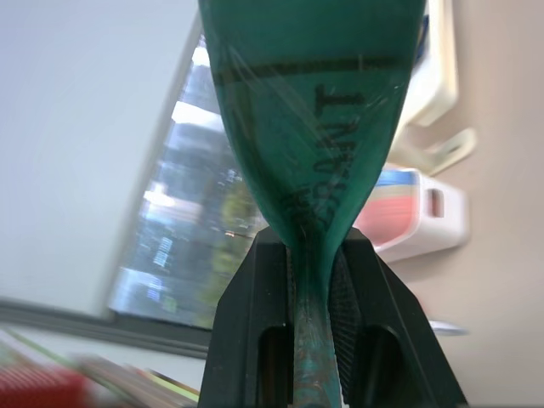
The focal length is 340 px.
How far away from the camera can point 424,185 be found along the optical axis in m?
0.415

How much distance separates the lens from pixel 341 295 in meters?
0.073

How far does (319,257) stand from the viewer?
75 mm

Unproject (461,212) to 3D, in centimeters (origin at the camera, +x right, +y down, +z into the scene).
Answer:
(24.5, 0.8, 43.0)

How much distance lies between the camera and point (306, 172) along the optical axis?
0.073 meters

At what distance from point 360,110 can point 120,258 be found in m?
0.896

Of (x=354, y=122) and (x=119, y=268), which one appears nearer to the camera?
(x=354, y=122)

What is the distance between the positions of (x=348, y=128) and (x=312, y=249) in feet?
0.091

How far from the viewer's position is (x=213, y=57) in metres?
0.071

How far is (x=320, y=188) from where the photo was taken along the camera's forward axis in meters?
0.073

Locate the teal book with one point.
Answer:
(310, 127)

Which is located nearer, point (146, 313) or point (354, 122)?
point (354, 122)

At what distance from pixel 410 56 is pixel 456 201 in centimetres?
40.7

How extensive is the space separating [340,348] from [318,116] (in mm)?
49

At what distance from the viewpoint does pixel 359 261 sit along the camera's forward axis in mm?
74

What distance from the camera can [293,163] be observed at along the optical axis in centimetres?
7.3

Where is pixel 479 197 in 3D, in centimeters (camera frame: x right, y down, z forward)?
(26.6, -1.0, 42.5)
